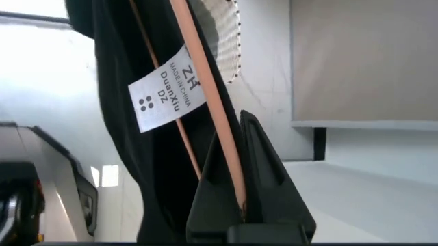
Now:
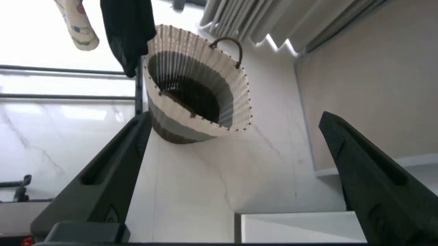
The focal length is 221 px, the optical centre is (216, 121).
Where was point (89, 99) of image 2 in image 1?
[30, 21]
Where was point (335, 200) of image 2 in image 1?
[304, 149]
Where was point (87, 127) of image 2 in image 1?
[33, 60]
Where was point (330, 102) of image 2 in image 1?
[322, 51]
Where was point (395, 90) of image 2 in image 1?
[395, 46]
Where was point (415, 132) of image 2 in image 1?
[402, 95]
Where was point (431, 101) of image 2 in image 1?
[429, 64]
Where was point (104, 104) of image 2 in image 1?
[53, 30]
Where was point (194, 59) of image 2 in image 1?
out of view
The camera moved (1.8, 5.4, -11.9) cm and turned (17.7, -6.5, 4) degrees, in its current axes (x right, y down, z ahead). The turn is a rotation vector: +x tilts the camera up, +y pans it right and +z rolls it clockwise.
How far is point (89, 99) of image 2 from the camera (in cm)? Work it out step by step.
Same point in image 1: (30, 21)
Lens distortion: small
Corrected for the turn = (30, 21) rotated by (-17.7, 6.5, -4) degrees = (77, 110)
Disparity in x = 77 - 89 = -12 px
Pixels from centre = 77 - 216 = -139 px
Depth = (focal length × move right - pixels from centre × move ahead) / disparity = (221 × 1.8 - (-139) × (-11.9)) / (-12) = (397.8 - 1654.1) / (-12) = -1256.3 / (-12) = 104.7 cm
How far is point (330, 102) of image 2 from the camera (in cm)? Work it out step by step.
Same point in image 1: (322, 51)
Lens distortion: small
Corrected for the turn = (322, 51) rotated by (-17.7, 6.5, -4) degrees = (345, 111)
Disparity in x = 345 - 330 = 15 px
Pixels from centre = 345 - 216 = 129 px
Depth = (focal length × move right - pixels from centre × move ahead) / disparity = (221 × 1.8 - 129 × (-11.9)) / 15 = (397.8 - (-1535.1)) / 15 = 1932.9 / 15 = 128.9 cm
